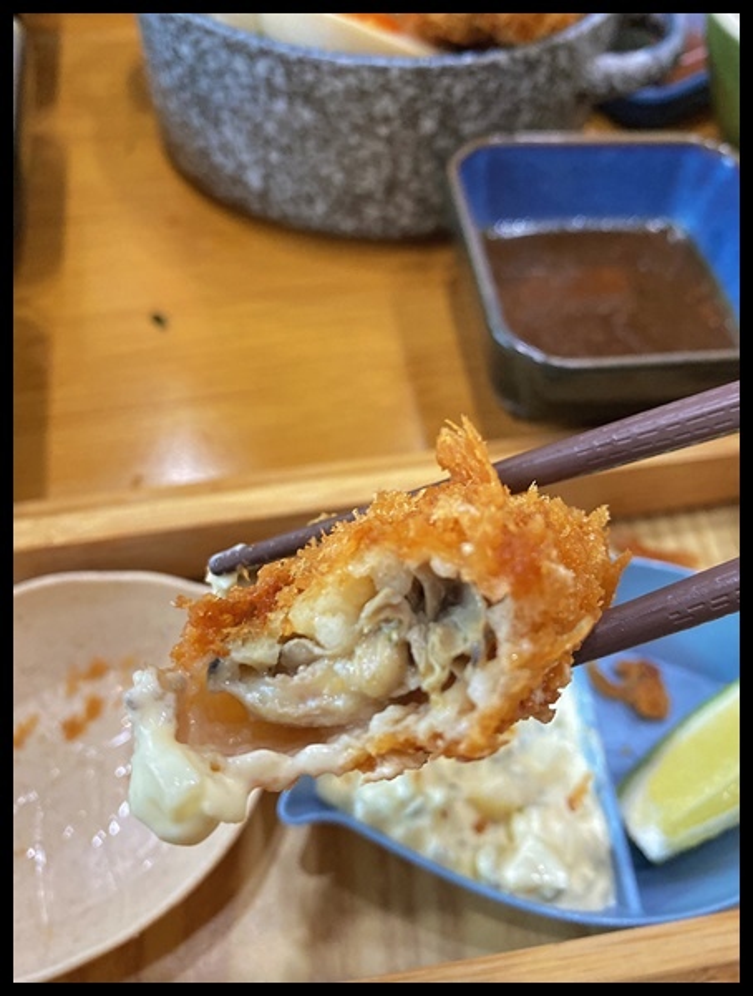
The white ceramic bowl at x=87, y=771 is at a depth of 29 centimetres.
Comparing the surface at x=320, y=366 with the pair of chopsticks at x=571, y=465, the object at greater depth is the surface at x=320, y=366.
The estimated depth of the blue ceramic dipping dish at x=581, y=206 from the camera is 40 centimetres.
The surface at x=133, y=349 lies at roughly 37 centimetres from the camera.
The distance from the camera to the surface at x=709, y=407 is 23 centimetres.
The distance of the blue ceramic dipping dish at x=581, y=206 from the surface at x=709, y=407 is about 18 centimetres.
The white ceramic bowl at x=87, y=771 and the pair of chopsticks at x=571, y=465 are 12 centimetres apart.
